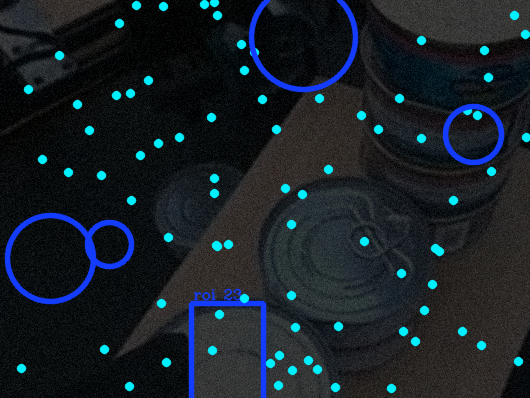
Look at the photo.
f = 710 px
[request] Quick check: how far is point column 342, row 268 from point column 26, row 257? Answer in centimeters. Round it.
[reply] ~37 centimetres
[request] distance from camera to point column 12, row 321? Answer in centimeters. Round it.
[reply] ~59 centimetres
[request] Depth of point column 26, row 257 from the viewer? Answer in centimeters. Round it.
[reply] ~62 centimetres
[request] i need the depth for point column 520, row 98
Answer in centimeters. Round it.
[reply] ~31 centimetres
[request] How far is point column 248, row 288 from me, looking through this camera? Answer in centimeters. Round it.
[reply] ~41 centimetres
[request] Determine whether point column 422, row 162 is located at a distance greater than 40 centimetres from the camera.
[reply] No
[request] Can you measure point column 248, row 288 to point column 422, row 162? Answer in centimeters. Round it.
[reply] ~13 centimetres
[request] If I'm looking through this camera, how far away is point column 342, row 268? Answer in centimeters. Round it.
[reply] ~34 centimetres
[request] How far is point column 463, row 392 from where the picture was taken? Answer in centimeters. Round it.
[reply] ~35 centimetres
